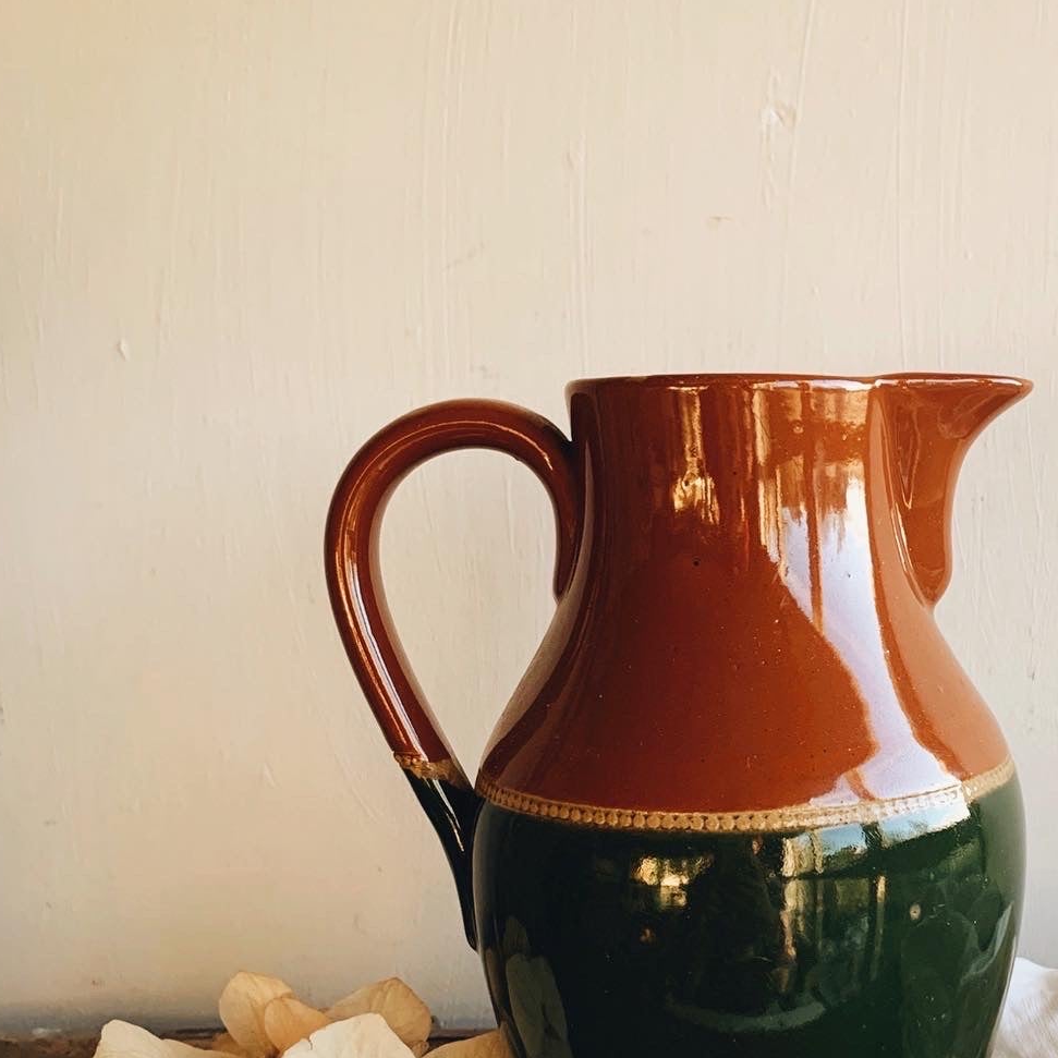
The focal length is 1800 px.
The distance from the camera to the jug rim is 0.353 m.
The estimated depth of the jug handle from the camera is 0.392 m.
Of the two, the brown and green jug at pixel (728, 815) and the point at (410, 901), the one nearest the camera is the brown and green jug at pixel (728, 815).
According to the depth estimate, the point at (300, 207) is 0.463 m from the camera.
